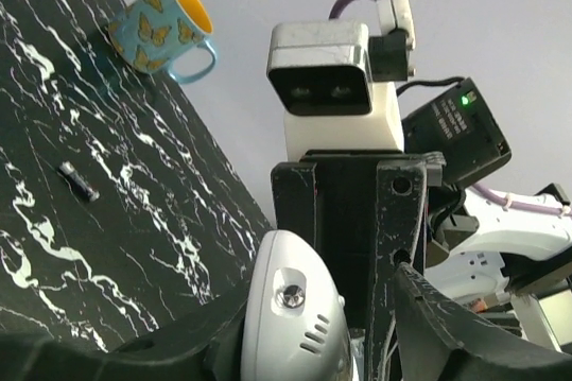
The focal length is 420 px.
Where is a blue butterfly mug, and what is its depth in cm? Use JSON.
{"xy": [165, 27], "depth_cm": 54.0}
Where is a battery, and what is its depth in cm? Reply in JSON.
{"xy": [78, 180], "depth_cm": 39.9}
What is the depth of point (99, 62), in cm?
51.7
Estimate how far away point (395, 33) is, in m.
0.171
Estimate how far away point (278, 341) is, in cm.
9.2
